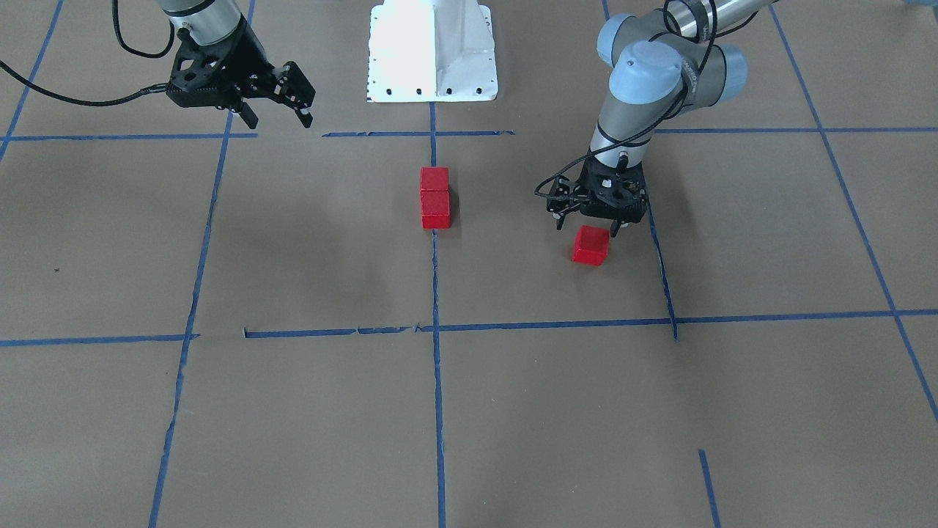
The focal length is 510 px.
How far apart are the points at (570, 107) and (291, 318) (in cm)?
68.0
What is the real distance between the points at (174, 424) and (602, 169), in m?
0.733
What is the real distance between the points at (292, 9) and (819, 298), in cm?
120.5
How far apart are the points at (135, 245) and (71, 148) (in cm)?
25.7
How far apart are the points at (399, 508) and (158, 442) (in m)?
0.370
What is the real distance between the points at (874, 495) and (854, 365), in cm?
20.0
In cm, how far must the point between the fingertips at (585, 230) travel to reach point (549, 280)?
10.5
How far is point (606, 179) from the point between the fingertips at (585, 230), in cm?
15.7
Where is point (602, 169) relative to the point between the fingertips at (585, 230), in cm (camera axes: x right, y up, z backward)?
-0.7, 7.7, 14.1
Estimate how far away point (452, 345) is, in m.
0.823
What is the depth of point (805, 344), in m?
0.851
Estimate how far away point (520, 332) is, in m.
0.839
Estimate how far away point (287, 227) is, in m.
0.898
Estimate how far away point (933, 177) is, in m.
1.012
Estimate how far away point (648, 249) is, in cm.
91.7
